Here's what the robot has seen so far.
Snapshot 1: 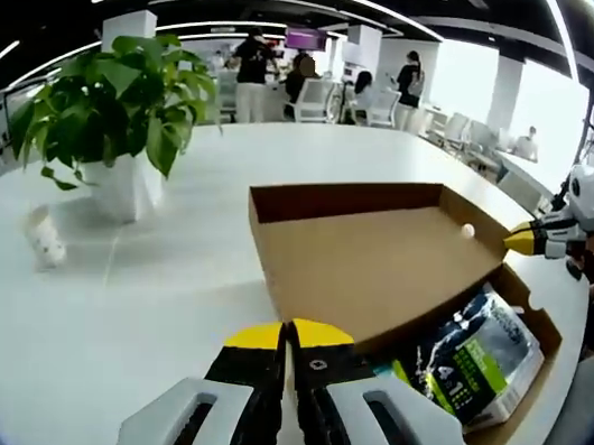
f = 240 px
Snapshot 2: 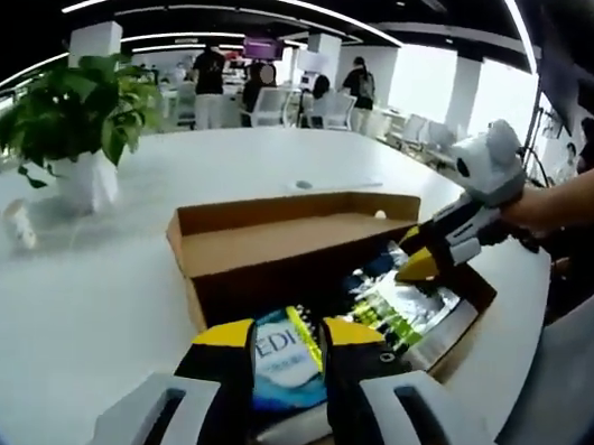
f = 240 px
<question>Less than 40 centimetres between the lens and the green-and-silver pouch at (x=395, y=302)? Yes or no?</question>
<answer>Yes.</answer>
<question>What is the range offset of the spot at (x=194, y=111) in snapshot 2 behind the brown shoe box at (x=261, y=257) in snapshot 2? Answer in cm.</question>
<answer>220.3</answer>
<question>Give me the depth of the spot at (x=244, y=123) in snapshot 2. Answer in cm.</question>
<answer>266.3</answer>
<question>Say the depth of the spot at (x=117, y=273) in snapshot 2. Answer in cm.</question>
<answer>25.3</answer>
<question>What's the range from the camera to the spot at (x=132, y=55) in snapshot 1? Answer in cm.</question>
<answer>16.6</answer>
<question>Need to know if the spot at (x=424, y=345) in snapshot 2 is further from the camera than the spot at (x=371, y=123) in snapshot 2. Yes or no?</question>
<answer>No.</answer>
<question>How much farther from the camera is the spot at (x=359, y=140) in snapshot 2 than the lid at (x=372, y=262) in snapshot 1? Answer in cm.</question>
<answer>86.4</answer>
